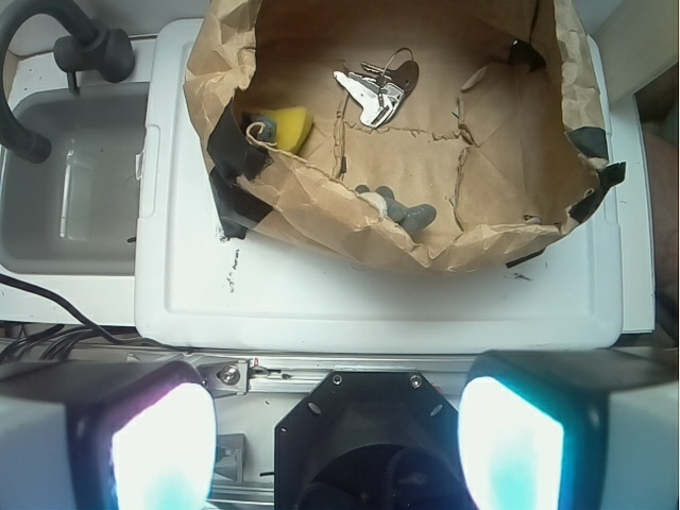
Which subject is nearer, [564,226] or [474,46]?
[564,226]

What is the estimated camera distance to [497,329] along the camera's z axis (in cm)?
28.1

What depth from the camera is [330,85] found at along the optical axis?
30.0 cm

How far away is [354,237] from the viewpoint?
181mm

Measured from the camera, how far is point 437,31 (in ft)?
0.950

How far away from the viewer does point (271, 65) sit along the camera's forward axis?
30.2 cm

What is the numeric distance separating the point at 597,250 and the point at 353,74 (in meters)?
0.259

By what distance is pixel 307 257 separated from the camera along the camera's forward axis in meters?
0.289

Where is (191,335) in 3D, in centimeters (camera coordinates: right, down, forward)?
(-10.7, 6.1, 28.4)

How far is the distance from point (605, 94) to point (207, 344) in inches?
16.31

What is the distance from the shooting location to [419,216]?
0.252 m

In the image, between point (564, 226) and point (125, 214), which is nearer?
point (564, 226)

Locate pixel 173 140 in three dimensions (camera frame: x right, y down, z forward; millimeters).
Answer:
(-130, -104, 300)

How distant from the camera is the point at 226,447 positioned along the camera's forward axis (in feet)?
0.898

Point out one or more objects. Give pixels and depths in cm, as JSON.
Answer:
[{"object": "white platform", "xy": [352, 292], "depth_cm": 28.5}, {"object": "silver keys", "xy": [374, 89], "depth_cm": 29.8}, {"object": "bin", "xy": [319, 208], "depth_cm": 17.5}]

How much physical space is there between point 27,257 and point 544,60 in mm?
471

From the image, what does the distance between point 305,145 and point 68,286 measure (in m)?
0.243
